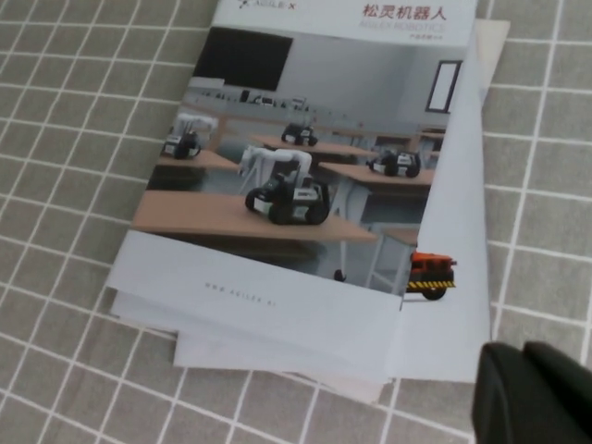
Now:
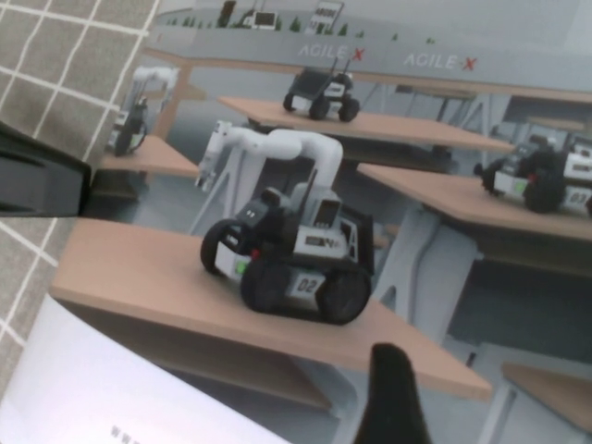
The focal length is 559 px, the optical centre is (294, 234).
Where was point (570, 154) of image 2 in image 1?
[399, 156]
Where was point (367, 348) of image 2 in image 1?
[329, 231]
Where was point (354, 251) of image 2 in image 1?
[320, 196]
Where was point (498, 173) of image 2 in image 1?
[374, 163]
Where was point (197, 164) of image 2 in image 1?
[237, 164]
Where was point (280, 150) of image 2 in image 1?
[282, 157]
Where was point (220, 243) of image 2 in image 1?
[255, 198]
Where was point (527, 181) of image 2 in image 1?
[385, 166]
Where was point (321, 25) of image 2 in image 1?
[296, 106]
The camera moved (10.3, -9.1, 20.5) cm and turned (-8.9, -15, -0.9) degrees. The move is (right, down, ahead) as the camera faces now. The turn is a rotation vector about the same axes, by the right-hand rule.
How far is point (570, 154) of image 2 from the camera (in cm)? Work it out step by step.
Match in image 1: (399, 156)
Lens distortion: small
Without the rotation = (399, 156) rotated by (8.9, 15, 0.9) degrees = (572, 56)
Shift in y = 56 - 154 = -98 px
Pixels from centre = 56 - 234 = -178 px
Depth = (focal length × move down - pixels from centre × move ahead) / shift = (559 × (-9.1) - (-178) × 20.5) / (-98) = (-5086.9 - (-3649)) / (-98) = -1437.9 / (-98) = 14.7 cm
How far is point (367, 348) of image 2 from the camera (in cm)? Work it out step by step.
Match in image 1: (329, 231)
Lens distortion: small
Without the rotation = (329, 231) rotated by (8.9, 15, 0.9) degrees = (485, 142)
Shift in y = 142 - 348 = -206 px
Pixels from centre = 142 - 234 = -92 px
Depth = (focal length × move down - pixels from centre × move ahead) / shift = (559 × (-9.1) - (-92) × 20.5) / (-206) = (-5086.9 - (-1886)) / (-206) = -3200.9 / (-206) = 15.5 cm
